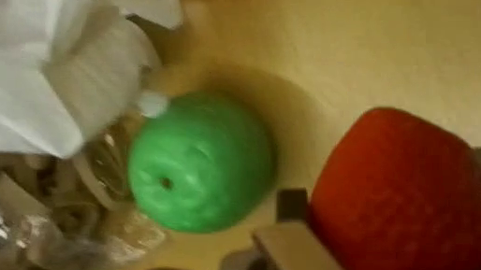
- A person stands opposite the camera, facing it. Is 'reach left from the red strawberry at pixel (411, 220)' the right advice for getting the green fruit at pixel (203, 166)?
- no
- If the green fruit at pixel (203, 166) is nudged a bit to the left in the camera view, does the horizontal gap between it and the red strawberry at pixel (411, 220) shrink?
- no
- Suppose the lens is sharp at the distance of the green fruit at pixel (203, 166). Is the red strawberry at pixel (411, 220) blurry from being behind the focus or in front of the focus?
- in front of the focus
